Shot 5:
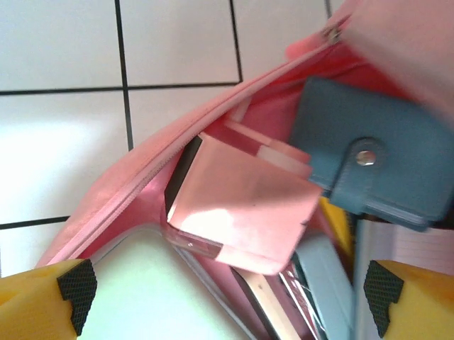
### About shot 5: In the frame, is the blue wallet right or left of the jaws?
right

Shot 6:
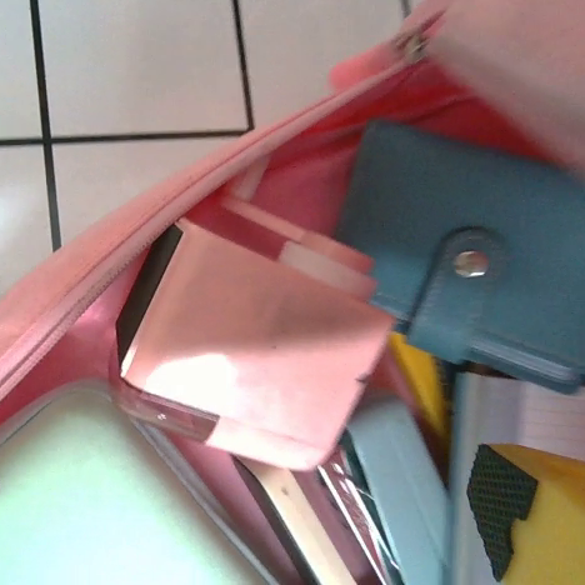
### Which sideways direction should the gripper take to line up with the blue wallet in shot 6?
right

